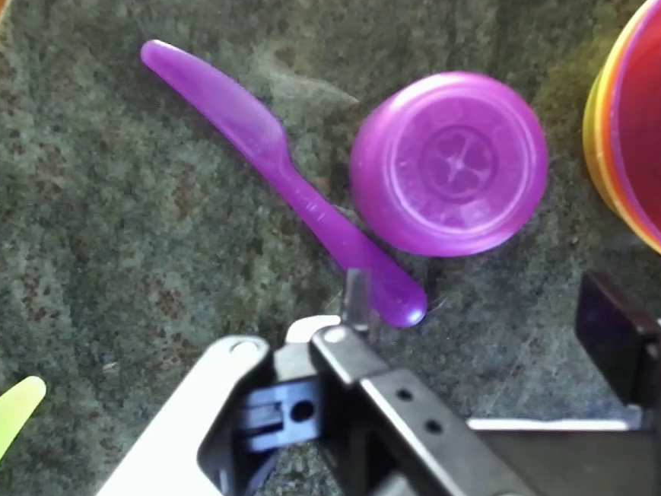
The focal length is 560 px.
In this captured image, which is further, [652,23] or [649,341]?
[652,23]

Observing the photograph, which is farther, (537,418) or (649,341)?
(537,418)

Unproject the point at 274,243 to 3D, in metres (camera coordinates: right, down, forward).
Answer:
(-0.025, -0.002, 0.261)

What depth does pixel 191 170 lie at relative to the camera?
0.854 ft

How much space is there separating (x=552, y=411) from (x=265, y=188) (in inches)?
6.76

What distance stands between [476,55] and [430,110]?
3.76 inches

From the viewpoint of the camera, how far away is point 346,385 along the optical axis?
10.1cm

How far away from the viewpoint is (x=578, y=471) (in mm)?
84

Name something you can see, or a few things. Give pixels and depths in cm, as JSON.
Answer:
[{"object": "purple knife", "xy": [325, 215], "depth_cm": 25.4}, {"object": "purple cup", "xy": [450, 165], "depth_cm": 17.0}]

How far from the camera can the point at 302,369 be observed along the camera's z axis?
11.2 centimetres

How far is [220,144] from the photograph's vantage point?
0.847 ft

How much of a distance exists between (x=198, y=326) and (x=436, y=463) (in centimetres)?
20.6

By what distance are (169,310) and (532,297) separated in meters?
0.170

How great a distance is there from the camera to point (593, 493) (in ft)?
0.263

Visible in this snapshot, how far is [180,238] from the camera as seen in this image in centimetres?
26.4

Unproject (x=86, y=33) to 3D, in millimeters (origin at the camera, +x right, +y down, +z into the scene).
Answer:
(-108, -96, 257)

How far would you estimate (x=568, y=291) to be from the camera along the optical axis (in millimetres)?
253

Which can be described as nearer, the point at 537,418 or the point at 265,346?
the point at 265,346
